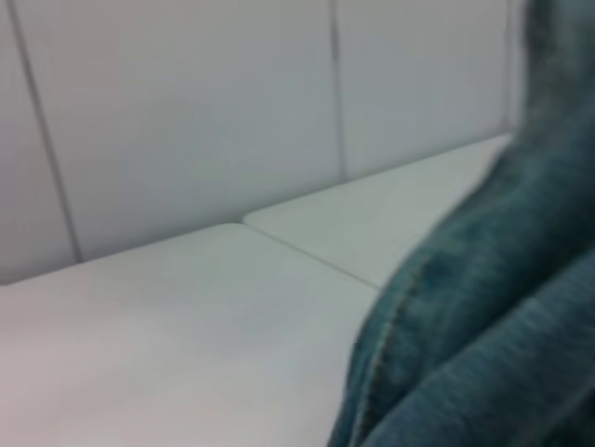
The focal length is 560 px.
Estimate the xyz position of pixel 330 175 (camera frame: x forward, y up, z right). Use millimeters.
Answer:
(780, 69, 37)

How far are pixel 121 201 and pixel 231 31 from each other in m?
0.228

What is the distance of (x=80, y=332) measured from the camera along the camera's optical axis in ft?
1.566

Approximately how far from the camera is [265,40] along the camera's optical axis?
2.182 ft

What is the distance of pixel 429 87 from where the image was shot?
32.88 inches

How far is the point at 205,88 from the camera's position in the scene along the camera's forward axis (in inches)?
25.24

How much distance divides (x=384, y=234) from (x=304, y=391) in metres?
0.274

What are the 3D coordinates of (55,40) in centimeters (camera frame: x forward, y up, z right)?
(54.0, 17.5, -23.6)

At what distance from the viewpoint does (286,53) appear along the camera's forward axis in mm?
686

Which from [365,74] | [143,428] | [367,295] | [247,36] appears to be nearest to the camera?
[143,428]

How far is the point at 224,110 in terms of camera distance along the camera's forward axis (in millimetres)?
662

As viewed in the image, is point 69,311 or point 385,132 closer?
point 69,311

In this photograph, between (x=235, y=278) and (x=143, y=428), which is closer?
(x=143, y=428)

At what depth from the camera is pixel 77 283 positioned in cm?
56.9

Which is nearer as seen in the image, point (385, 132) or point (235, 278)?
point (235, 278)

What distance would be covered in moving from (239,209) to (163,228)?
0.329 feet

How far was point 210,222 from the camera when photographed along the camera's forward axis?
2.284ft

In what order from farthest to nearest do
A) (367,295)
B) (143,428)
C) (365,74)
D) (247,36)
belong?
(365,74) → (247,36) → (367,295) → (143,428)

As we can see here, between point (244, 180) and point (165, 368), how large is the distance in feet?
1.081

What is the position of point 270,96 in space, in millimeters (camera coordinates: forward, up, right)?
(690, 158, -41)

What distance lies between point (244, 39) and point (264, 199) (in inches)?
7.79

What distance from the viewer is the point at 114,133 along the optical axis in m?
0.598
